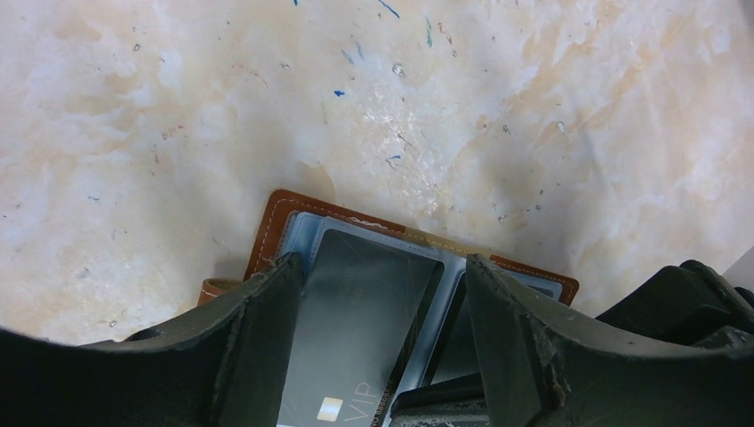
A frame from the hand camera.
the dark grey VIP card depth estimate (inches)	6.5
